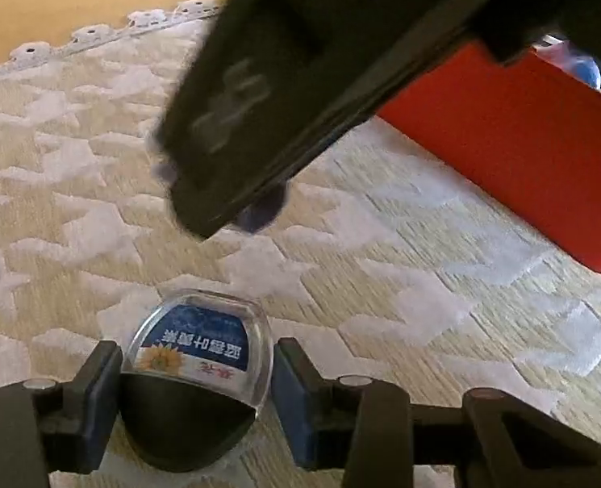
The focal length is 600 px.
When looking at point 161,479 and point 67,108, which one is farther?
point 67,108

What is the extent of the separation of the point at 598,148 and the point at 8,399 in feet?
0.643

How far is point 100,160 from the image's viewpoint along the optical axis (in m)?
0.231

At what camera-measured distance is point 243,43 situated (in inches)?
2.84

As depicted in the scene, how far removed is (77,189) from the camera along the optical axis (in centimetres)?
21.8

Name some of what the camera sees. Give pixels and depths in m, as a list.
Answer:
- black cap [199, 384]: 0.144 m

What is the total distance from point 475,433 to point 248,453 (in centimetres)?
7.8

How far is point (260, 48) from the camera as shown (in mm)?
71

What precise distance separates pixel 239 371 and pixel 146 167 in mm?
113

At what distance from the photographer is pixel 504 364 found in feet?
0.603

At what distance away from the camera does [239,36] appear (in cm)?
7.1

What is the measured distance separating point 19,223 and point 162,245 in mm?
55

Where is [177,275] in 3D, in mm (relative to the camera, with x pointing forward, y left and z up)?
(195, 40, -10)

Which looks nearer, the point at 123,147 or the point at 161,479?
the point at 161,479

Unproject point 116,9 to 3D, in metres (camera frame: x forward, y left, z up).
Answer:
(0.333, 0.108, 0.142)

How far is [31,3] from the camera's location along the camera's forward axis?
33.3 centimetres

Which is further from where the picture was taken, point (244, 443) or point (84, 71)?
point (84, 71)

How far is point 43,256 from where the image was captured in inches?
7.59
